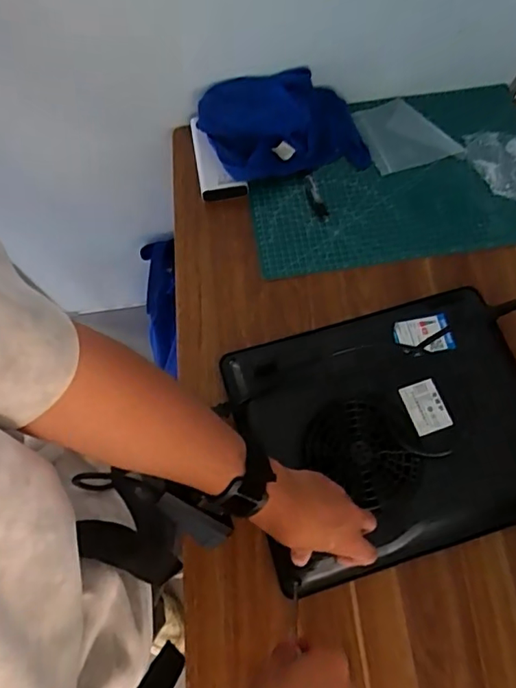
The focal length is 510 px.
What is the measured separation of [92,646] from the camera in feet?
1.30

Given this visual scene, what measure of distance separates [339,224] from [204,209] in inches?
7.61

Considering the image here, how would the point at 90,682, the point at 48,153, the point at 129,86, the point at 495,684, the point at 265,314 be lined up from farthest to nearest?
the point at 48,153
the point at 129,86
the point at 265,314
the point at 495,684
the point at 90,682

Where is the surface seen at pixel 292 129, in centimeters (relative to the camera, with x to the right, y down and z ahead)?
(5.0, -30.9, 72.7)

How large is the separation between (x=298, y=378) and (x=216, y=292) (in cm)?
17.2

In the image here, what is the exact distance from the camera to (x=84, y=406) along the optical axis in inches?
11.99

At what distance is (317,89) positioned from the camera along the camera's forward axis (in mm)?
748

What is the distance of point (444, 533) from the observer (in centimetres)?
54.2

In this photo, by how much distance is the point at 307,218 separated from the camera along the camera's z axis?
725mm

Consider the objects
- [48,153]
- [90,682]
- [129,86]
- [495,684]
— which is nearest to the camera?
[90,682]

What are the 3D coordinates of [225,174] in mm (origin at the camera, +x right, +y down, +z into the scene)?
(-46, -240, 720)

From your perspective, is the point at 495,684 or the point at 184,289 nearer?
the point at 495,684

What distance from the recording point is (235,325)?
66.0cm

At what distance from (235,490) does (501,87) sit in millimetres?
814

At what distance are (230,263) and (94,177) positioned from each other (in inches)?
18.16

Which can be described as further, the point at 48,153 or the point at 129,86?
the point at 48,153

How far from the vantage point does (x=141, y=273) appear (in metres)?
1.21

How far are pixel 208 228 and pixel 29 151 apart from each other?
453 millimetres

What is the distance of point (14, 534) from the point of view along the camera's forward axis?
0.27 meters

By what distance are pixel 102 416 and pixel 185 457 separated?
0.07 metres

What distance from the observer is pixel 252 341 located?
2.152ft

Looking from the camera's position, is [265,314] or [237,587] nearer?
[237,587]

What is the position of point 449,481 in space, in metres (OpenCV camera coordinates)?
(0.198, 0.142, 0.535)
